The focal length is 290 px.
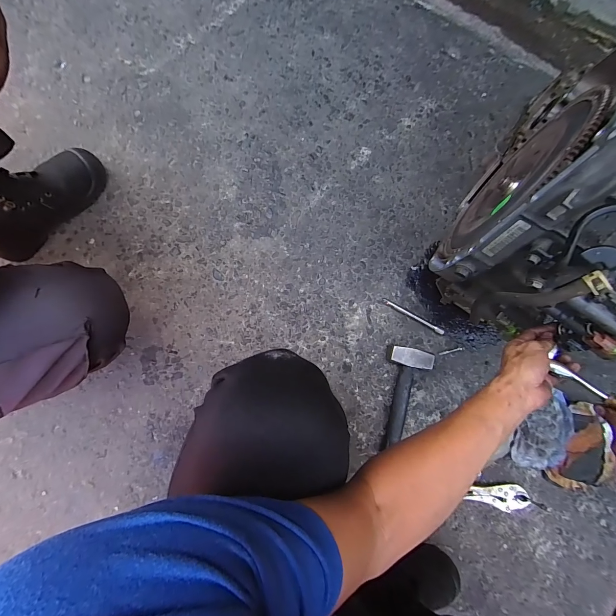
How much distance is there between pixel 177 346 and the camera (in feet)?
2.10

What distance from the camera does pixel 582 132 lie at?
343 mm

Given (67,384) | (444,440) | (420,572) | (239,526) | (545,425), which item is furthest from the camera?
(545,425)

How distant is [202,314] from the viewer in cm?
65.3

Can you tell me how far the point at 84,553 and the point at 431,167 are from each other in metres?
0.81

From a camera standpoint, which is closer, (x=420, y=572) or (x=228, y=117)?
(x=420, y=572)

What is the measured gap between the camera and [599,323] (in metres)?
0.39

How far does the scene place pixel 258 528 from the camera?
0.541 ft

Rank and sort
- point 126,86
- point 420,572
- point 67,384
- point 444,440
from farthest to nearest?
point 126,86 > point 420,572 > point 67,384 > point 444,440

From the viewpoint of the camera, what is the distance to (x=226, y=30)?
71.2cm

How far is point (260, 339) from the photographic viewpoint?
65.1cm

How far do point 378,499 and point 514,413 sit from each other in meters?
0.22

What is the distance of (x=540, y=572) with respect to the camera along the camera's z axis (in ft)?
2.02

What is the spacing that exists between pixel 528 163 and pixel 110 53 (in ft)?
3.05

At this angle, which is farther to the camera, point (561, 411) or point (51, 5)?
point (51, 5)

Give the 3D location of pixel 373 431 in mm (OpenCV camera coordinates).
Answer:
(142, 270, 639)

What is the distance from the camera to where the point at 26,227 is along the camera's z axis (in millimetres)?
614

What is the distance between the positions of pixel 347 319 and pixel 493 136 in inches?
21.80

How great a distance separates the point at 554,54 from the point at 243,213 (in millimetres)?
910

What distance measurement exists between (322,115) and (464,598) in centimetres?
110.0

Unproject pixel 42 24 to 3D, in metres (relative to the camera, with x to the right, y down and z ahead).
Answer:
(-0.634, -0.677, 0.702)

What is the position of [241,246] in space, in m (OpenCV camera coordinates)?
(-0.152, -0.140, 0.668)

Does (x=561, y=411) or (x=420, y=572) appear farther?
(x=561, y=411)
